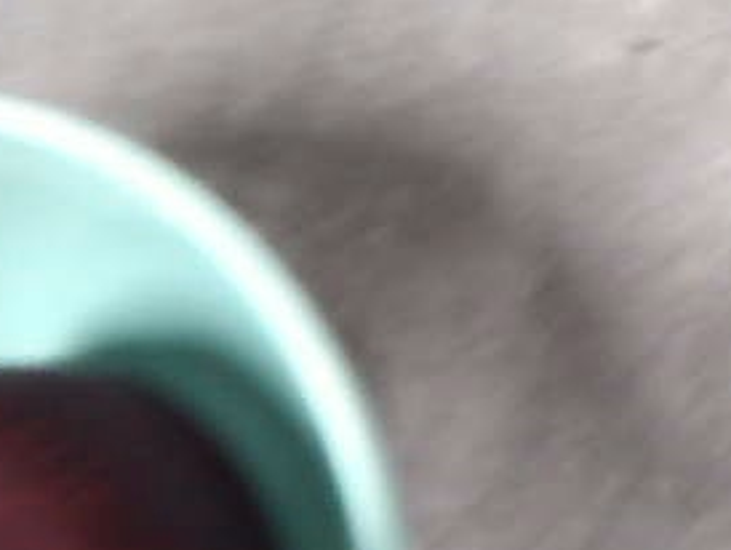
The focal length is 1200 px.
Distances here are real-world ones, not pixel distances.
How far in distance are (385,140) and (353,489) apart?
6.7 cm

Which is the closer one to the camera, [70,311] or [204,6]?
[70,311]

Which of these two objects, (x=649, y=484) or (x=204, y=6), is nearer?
(x=649, y=484)

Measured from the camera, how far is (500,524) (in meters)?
0.164

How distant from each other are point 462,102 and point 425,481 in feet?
0.179

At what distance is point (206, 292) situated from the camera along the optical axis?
149mm

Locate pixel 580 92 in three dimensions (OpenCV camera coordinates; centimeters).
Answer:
(3.0, -2.6, 17.0)

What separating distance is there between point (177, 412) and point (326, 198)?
4.2cm

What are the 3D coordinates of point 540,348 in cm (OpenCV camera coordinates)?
(2.4, 1.0, 16.6)

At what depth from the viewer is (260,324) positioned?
5.48 inches

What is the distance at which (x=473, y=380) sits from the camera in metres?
0.168

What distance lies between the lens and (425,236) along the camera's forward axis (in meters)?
0.173

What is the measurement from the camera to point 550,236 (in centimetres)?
16.8

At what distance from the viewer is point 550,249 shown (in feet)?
0.551

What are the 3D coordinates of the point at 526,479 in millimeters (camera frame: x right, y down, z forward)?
(22, 28, 164)

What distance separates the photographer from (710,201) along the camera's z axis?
16.3 centimetres

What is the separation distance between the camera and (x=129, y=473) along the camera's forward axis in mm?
138

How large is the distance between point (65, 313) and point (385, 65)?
5.8cm

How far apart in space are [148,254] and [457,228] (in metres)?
0.046

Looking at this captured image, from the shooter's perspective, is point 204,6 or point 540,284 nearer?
point 540,284
